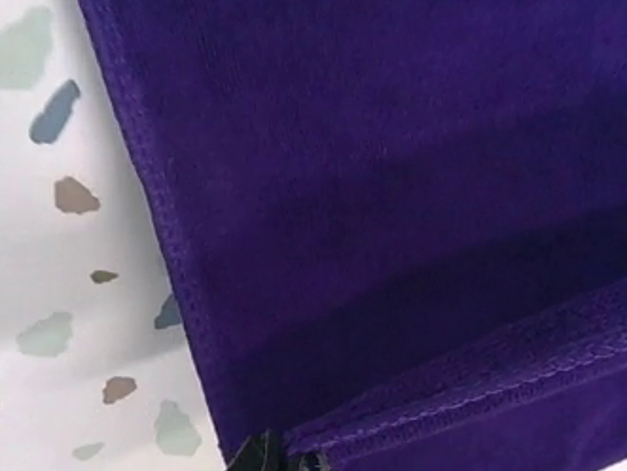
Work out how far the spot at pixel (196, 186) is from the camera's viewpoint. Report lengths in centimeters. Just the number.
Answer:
18.2
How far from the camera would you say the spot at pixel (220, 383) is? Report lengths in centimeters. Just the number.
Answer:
19.3
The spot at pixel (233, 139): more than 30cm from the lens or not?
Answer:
No.
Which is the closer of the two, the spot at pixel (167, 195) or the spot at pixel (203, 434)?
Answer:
spot at pixel (167, 195)
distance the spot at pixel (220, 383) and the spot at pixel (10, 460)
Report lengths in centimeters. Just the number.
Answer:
6.3
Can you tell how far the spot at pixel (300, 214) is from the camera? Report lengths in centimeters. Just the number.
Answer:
19.1
